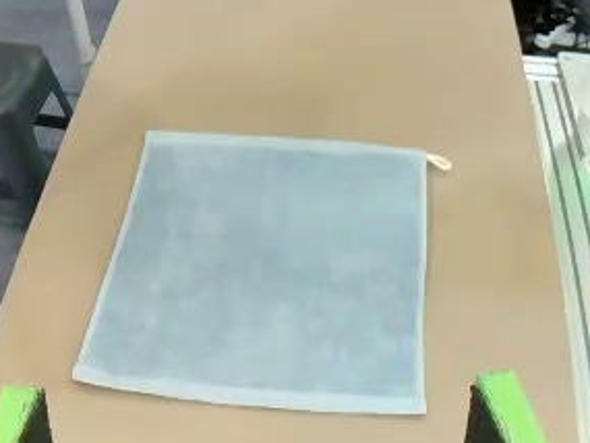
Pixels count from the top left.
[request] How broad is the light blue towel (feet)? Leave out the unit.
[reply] 1
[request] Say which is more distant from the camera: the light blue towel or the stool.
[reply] stool
